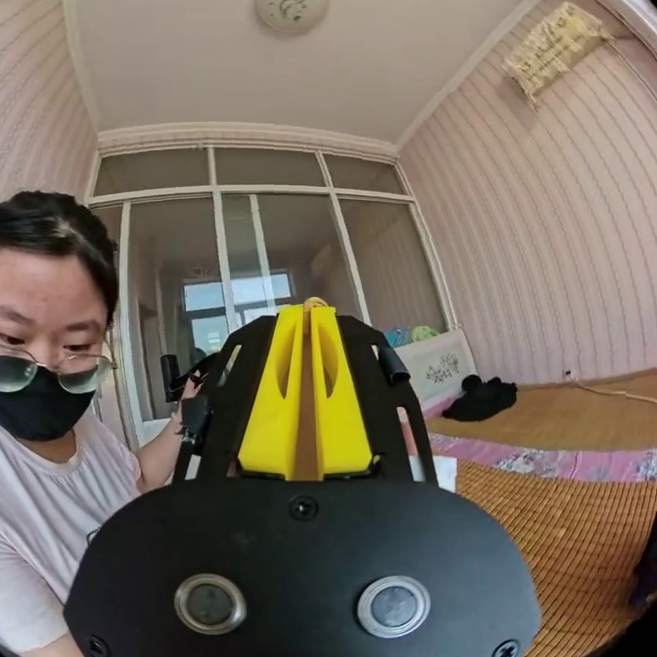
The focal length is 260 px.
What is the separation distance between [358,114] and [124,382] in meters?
2.618

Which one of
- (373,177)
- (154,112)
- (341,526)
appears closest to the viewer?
(341,526)

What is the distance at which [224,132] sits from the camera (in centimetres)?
150.3

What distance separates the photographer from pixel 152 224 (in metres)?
1.348

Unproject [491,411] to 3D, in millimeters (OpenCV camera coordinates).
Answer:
(983, 510, 1350)

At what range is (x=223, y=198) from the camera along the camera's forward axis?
60.78 inches

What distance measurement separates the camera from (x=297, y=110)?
5.025ft

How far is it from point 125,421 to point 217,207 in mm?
1513

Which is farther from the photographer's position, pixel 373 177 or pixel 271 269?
pixel 373 177

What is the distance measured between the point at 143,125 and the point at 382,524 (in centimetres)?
235.8

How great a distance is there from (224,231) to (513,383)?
2.245 meters

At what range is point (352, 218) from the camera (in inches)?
76.83

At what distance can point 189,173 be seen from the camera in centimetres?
144.8

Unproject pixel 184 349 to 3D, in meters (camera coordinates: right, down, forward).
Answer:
(-0.864, 0.140, 1.402)

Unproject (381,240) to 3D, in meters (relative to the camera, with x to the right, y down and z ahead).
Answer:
(0.453, -0.724, 2.050)

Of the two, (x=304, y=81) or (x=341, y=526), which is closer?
(x=341, y=526)

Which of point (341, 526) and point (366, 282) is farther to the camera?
point (366, 282)

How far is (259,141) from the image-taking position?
1.642 metres

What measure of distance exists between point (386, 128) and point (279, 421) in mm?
2617

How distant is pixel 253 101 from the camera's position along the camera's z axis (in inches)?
53.03

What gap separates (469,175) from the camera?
160.9 centimetres

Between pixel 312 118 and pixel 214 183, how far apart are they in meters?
0.970

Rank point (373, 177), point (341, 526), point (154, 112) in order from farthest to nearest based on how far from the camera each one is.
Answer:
1. point (373, 177)
2. point (154, 112)
3. point (341, 526)
